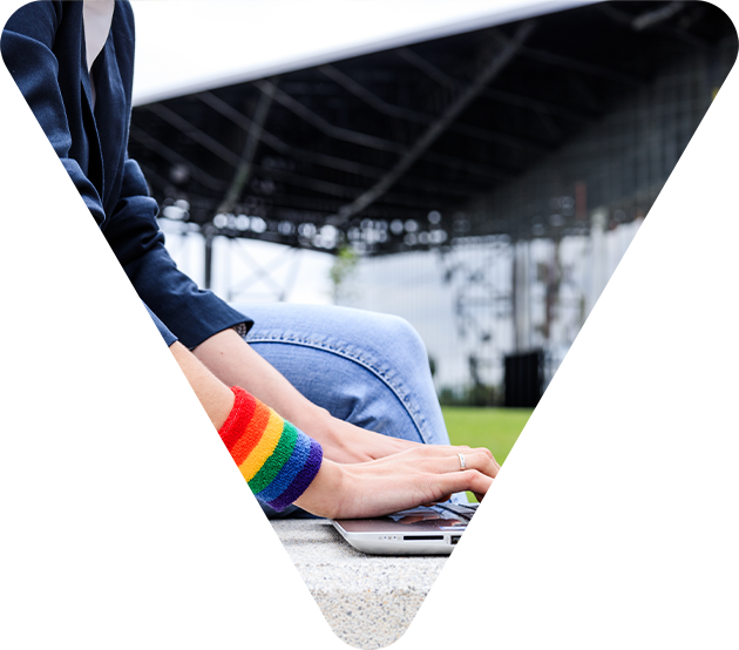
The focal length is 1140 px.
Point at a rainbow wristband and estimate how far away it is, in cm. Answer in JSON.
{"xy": [259, 453], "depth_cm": 73.3}
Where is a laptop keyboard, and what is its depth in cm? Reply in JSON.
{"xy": [533, 516], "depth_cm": 80.0}
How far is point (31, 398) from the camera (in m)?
0.80
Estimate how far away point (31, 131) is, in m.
0.74
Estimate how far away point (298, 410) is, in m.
0.93
